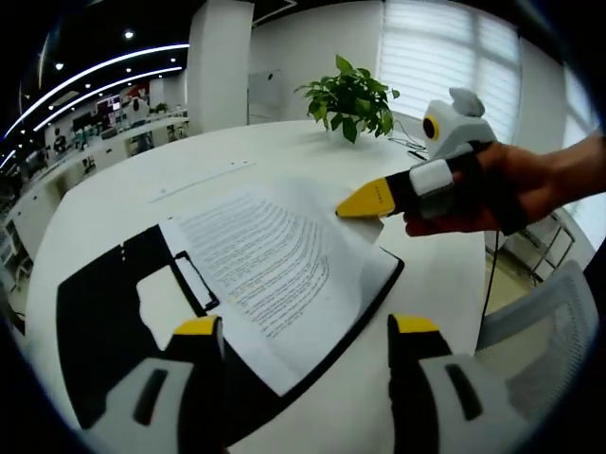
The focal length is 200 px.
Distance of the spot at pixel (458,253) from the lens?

Around 0.9 feet

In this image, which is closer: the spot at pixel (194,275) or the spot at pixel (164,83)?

The spot at pixel (194,275)

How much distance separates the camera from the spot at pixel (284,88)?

Around 8.4 feet

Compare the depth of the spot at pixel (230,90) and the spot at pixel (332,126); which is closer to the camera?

The spot at pixel (332,126)

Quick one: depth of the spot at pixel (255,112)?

Around 10.3 feet

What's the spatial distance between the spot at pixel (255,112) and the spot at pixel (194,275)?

Around 12.2 feet

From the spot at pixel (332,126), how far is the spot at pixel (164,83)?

Around 24.8 feet

